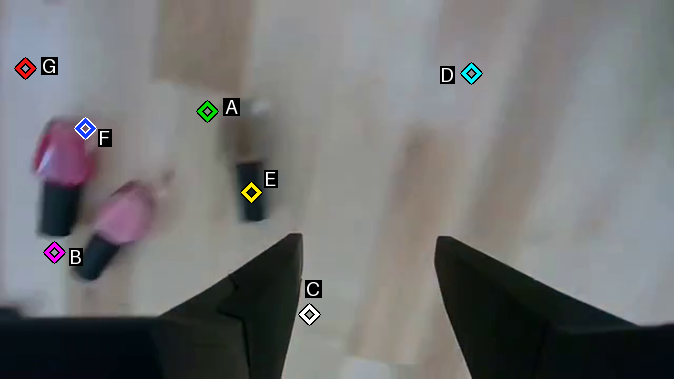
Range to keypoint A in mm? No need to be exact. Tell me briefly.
Approximately 182 mm.
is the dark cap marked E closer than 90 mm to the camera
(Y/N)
N
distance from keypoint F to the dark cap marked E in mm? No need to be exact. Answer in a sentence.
I'd say 94 mm.
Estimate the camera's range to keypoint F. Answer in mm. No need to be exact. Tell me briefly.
Around 181 mm.
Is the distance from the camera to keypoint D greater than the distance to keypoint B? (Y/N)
N
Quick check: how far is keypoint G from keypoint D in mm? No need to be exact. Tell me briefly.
Around 233 mm, point to point.
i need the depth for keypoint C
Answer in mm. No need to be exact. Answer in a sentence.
I'd estimate 217 mm.
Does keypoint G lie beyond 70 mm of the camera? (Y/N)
Y
